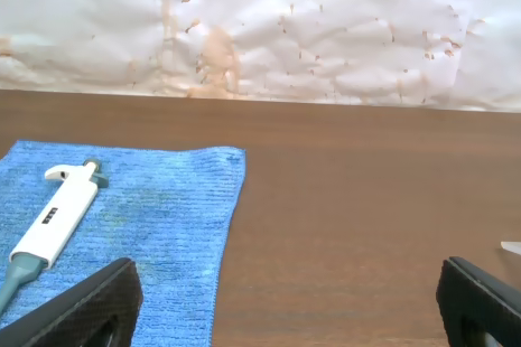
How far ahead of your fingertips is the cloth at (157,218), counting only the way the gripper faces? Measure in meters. 0.204 m
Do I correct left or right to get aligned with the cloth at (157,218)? Left
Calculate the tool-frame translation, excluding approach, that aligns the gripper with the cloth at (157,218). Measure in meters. Left 0.132 m; down 0.145 m
